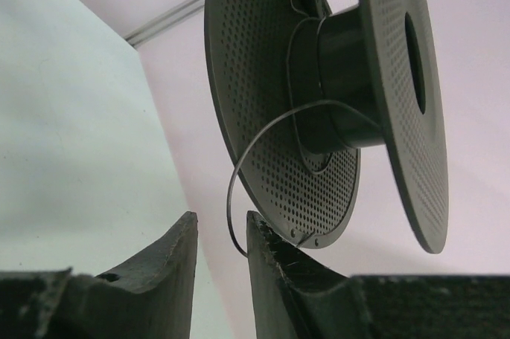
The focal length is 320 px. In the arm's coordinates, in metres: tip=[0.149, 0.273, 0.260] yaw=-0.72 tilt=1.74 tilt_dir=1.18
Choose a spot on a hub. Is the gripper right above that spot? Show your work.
Hub: at (343, 67)
Where the gripper would land: (221, 216)
Gap right in the picture ≈ -0.020 m (as if seen from straight overhead; perspective puts the point's pixel right of the landing spot)
Gap up in the picture ≈ 0.050 m
Picture right, in the arm's axes = (cos(yaw), sin(yaw)) = (cos(-0.72), sin(-0.72)) = (0.752, -0.659)
Picture up, in the arm's axes = (-sin(yaw), cos(yaw)) = (0.659, 0.752)
Move = gap right · picture right + gap up · picture up = -0.020 · (0.752, -0.659) + 0.050 · (0.659, 0.752) = (0.018, 0.051) m
New position = tip + move = (0.149, 0.273) + (0.018, 0.051) = (0.167, 0.324) m
Length of the move = √(0.018² + 0.051²) = 0.054 m
Lined up (within 0.02 m)? 0.054 ≥ 0.02, so no
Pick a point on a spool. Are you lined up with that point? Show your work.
Spool: at (276, 111)
Where the gripper would land: (221, 216)
Gap right in the picture ≈ -0.018 m (as if seen from straight overhead; perspective puts the point's pixel right of the landing spot)
Gap up in the picture ≈ 0.042 m
Picture right, in the arm's axes = (cos(yaw), sin(yaw)) = (cos(-0.72), sin(-0.72)) = (0.752, -0.659)
Picture up, in the arm's axes = (-sin(yaw), cos(yaw)) = (0.659, 0.752)
Move = gap right · picture right + gap up · picture up = -0.018 · (0.752, -0.659) + 0.042 · (0.659, 0.752) = (0.014, 0.043) m
New position = tip + move = (0.149, 0.273) + (0.014, 0.043) = (0.163, 0.316) m
Length of the move = √(0.014² + 0.043²) = 0.045 m
Lined up (within 0.02 m)? 0.045 ≥ 0.02, so no
